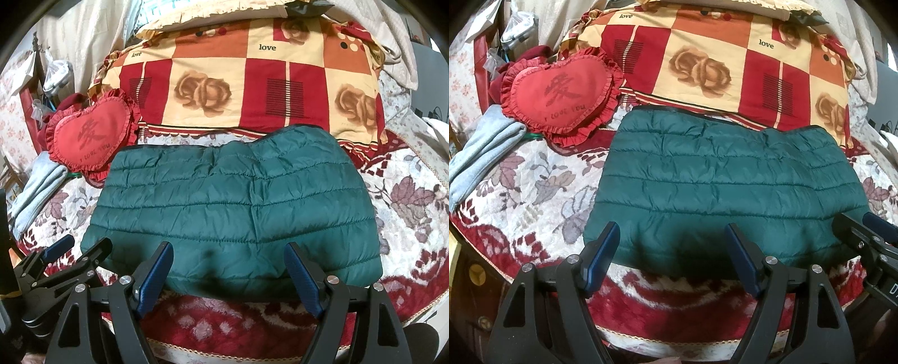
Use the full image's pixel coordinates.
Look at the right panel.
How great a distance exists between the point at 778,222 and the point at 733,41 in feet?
1.91

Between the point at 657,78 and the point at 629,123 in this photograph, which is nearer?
the point at 629,123

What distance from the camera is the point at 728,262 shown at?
0.488 feet

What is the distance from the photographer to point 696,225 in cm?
16.6

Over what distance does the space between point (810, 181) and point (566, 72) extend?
2.271ft

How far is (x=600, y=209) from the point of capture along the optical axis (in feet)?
0.62

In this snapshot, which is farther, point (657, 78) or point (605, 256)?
point (657, 78)

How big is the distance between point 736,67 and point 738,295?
597 millimetres

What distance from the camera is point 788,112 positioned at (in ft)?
1.46

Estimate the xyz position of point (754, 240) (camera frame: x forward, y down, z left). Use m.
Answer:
(0.147, 0.054, -0.080)

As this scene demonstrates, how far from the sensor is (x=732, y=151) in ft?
0.70

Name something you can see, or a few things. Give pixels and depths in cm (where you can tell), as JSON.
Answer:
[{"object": "red heart-shaped cushion", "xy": [561, 92], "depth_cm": 40.7}, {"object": "checked pillow", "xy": [724, 64], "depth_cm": 44.5}, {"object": "floral red-and-white blanket", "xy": [533, 196], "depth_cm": 33.0}, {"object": "folded green quilted jacket", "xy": [724, 182], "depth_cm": 19.1}, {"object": "folded pale blue garment", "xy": [482, 157]}]

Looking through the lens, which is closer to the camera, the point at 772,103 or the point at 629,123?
the point at 629,123

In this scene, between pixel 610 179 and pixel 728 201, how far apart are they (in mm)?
145

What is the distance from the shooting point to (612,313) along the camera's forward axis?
164 mm

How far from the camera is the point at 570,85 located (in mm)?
419

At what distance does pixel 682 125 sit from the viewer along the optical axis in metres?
0.25

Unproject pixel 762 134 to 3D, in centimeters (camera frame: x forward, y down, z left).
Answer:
(25.9, -8.4, -15.6)
